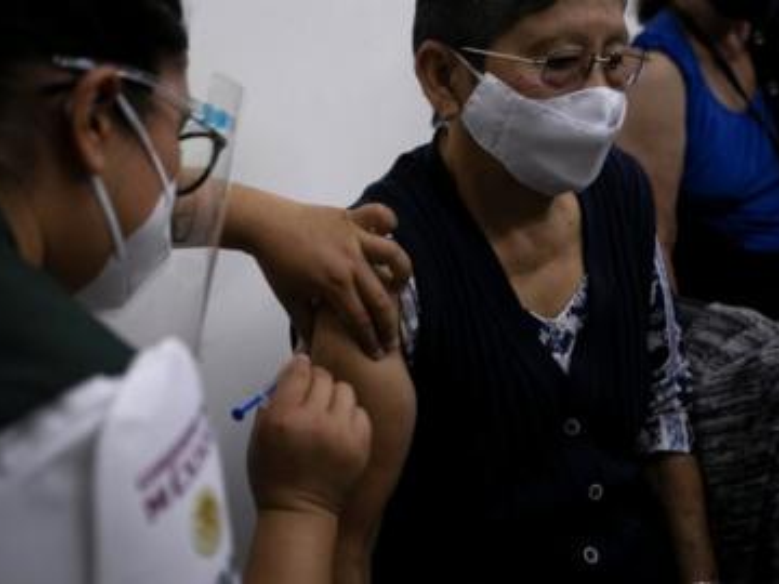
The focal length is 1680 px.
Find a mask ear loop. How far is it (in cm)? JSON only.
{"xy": [148, 148], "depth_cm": 112.0}
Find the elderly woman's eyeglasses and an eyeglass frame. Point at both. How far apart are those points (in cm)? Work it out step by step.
Elderly woman's eyeglasses: at (578, 65), depth ~ 151.0 cm
Eyeglass frame: at (548, 57), depth ~ 149.9 cm
Offset in the image plane ~ 2.9 cm
Depth offset = 151.0 - 149.9 = 1.1 cm
Distance = sqrt(offset in the image plane**2 + depth offset**2) = sqrt(2.9**2 + 1.1**2) = 3.1 cm
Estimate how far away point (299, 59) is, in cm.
179.6
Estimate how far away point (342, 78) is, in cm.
185.7
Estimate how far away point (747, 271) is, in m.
2.106
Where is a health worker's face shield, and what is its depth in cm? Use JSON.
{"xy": [185, 193], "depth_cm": 125.8}
